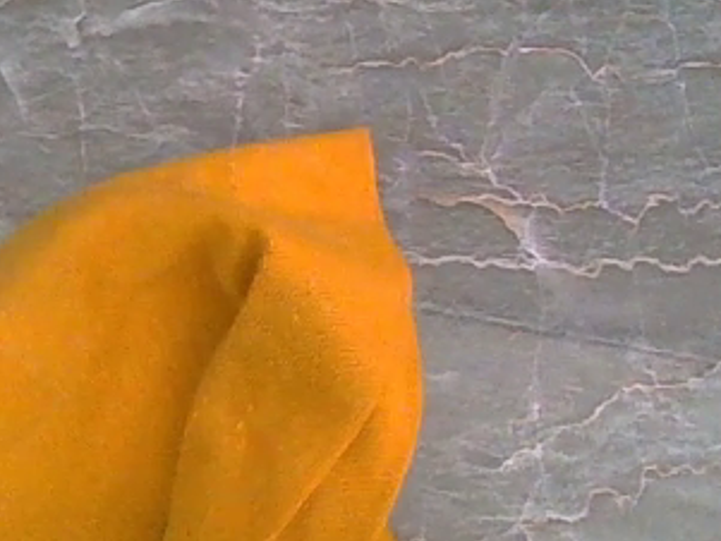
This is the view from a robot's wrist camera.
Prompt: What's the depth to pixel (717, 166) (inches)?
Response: ~6.5 inches

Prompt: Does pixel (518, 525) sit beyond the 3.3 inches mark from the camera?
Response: Yes

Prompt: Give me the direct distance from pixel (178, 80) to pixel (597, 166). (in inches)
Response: ~2.7 inches

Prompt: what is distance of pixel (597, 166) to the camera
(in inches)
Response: ~6.3 inches

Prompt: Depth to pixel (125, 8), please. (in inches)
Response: ~5.7 inches

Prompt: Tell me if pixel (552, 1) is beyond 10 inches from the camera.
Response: No

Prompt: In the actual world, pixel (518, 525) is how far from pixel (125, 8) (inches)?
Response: ~4.0 inches

